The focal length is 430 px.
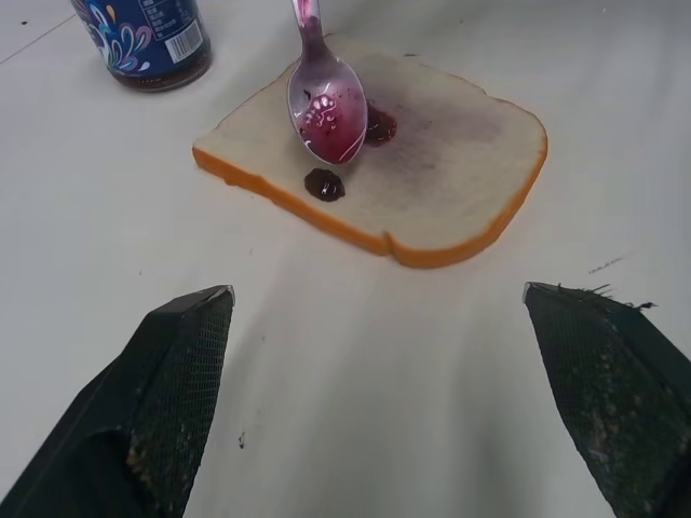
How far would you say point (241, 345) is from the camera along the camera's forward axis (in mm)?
154

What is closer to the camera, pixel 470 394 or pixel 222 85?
pixel 470 394

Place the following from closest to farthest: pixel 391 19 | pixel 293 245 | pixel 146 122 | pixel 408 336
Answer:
pixel 408 336
pixel 293 245
pixel 146 122
pixel 391 19

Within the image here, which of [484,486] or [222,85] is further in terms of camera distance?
[222,85]

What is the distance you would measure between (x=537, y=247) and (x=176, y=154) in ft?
0.565

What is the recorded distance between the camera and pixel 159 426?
2.55 inches

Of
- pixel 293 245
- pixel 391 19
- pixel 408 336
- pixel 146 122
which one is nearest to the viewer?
pixel 408 336

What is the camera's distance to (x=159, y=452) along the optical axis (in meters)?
0.064

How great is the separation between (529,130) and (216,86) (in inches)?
6.59

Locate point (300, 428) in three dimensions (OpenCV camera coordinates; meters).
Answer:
(-0.014, 0.054, 0.137)

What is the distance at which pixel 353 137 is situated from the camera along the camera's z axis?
0.166 m

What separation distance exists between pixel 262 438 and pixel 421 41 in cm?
22.9

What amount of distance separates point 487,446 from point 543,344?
0.052m

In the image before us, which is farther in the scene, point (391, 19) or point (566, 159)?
point (391, 19)

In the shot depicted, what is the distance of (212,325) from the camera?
0.294 ft

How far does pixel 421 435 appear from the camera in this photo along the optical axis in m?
0.134

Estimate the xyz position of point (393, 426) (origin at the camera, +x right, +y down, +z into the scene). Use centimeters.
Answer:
(1.5, 5.3, 13.6)

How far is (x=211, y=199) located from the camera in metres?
0.194

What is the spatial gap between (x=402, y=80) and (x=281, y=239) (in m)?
0.108

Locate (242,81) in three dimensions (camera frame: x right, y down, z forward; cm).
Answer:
(-5.8, -10.1, 24.1)

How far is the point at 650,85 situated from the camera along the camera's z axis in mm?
216

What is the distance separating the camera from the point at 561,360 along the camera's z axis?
8.6 cm

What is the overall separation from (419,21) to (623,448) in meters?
0.263
